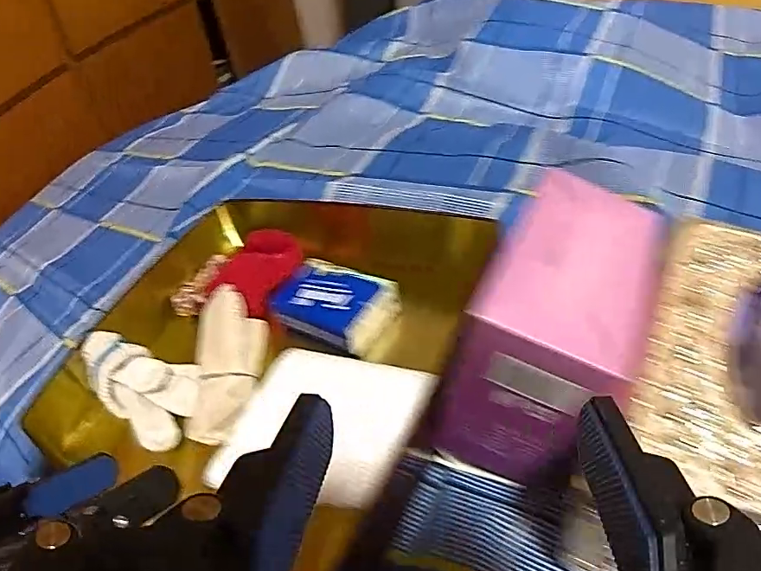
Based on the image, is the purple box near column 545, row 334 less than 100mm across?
yes
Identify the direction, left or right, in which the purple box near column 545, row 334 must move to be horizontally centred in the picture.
left
